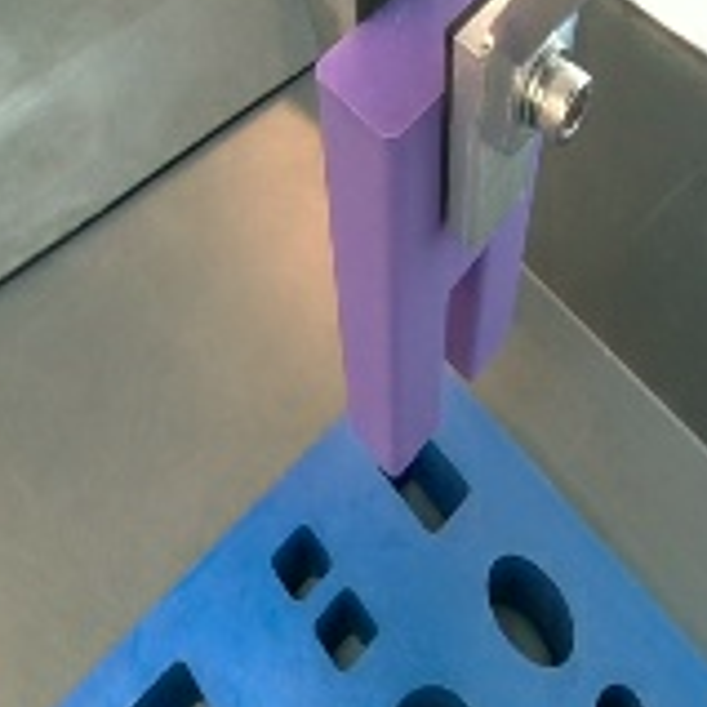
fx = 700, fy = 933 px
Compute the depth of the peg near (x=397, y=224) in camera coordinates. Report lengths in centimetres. It's about 13.2 centimetres away.
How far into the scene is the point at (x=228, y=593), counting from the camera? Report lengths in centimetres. Somewhere near 33.3 centimetres.
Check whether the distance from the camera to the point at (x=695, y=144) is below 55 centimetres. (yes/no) Yes.
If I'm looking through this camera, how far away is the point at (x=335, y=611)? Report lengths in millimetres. Looks like 338 millimetres.
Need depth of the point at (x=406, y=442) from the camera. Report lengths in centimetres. It's 18.8 centimetres away.
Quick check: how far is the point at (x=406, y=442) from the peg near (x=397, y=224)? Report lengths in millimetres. My estimate is 68 millimetres.
